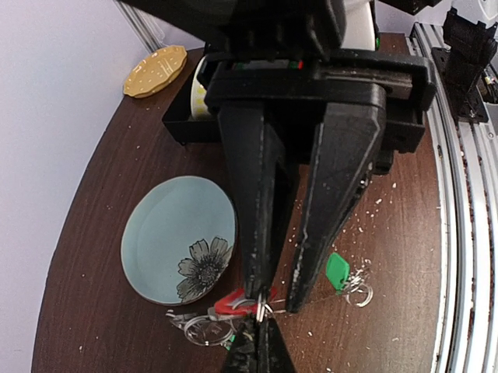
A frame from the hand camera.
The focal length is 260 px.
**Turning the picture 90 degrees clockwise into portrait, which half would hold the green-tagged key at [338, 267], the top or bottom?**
bottom

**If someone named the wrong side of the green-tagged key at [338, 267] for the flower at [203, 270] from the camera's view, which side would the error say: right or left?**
right

